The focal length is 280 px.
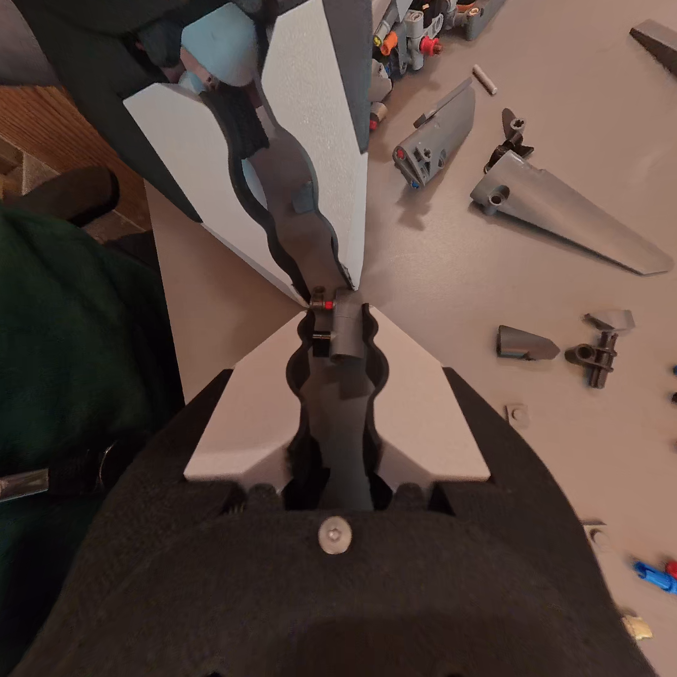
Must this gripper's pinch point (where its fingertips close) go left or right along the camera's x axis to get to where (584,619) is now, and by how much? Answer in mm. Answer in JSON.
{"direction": "right", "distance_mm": 37}

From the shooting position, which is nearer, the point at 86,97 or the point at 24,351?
the point at 86,97

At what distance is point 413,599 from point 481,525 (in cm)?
2.0

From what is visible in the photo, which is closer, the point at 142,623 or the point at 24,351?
the point at 142,623

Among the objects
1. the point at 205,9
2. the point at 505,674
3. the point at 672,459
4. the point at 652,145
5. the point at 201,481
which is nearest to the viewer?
the point at 505,674

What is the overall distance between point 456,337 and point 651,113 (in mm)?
144

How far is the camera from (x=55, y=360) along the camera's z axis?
0.130 metres

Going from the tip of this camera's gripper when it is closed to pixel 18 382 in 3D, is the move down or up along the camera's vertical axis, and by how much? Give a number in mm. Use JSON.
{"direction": "down", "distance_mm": 33}

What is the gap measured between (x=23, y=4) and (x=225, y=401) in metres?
0.118

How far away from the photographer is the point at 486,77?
165 millimetres

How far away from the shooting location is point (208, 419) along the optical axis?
7.5cm

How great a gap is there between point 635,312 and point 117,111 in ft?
0.685

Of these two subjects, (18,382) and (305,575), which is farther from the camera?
(18,382)

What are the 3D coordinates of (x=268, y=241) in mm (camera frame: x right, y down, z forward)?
(-30, -43, 124)

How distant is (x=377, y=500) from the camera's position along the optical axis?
132 mm

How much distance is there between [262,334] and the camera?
170 millimetres

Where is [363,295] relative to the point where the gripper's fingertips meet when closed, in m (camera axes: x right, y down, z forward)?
(0.013, -0.009, 0.006)

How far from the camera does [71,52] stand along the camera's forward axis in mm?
82

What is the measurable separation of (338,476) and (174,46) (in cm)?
17.3

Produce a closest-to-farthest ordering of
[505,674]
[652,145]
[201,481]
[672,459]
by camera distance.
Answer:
[505,674]
[201,481]
[672,459]
[652,145]

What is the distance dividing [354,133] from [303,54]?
0.026 metres

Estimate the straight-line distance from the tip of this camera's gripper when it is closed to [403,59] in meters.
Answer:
0.162

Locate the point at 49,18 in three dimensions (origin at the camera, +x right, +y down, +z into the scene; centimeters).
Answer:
(-7.8, -8.7, 7.7)

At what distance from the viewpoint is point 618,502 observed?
0.354 feet

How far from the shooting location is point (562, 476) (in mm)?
115

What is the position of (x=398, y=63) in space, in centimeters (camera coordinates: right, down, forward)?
(3.7, -17.2, 17.7)

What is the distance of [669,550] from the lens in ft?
0.331
